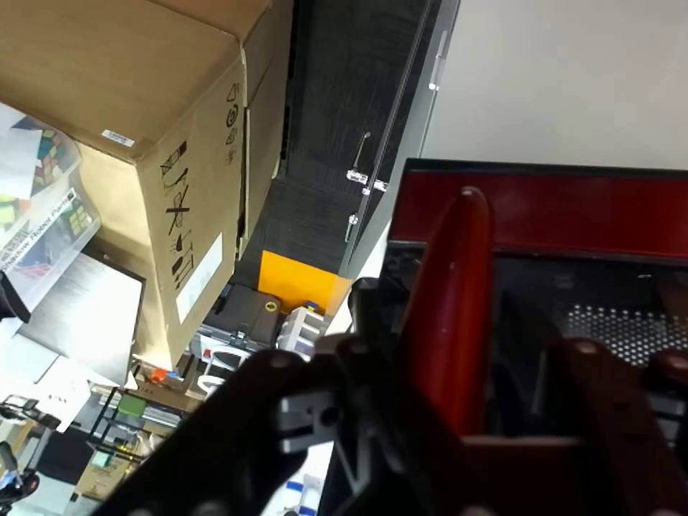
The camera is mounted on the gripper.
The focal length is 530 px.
1. So how far away from us is the handle located at (454,337) in this picture in cm? Reply in plain English.
It's about 15.4 cm away.
2. Which has more distance from the camera: pixel (264,324) or pixel (476,322)? Reply in plain English.
The more distant is pixel (264,324).
3. Depth check: is pixel (188,206) in front of pixel (445,254) from the camera's point of view?
No.
